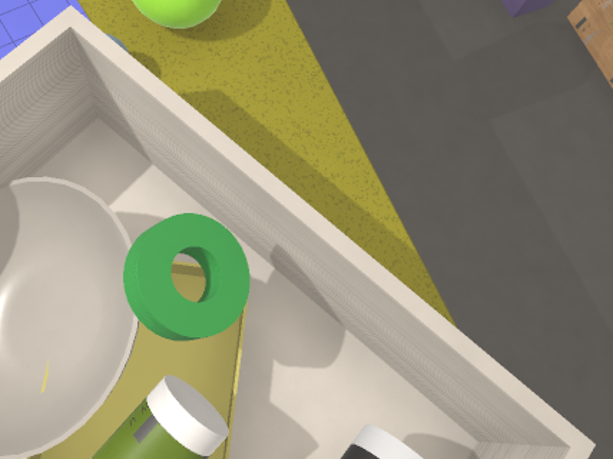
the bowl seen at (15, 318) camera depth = 15.8 in
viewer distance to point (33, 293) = 15.9 in
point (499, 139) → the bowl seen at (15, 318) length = 54.8 in
